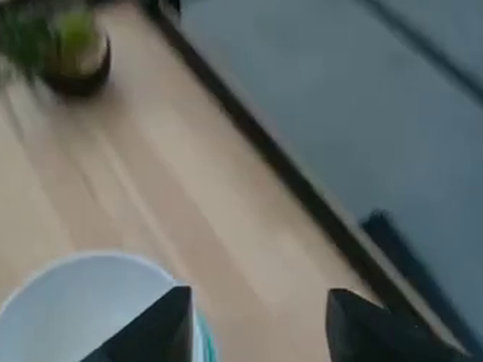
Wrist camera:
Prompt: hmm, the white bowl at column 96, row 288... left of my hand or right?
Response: left

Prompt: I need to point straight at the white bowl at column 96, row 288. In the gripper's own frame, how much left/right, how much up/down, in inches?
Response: 3.7 in to the left; 4.2 in down

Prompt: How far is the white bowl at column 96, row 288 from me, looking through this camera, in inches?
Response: 14.0 in

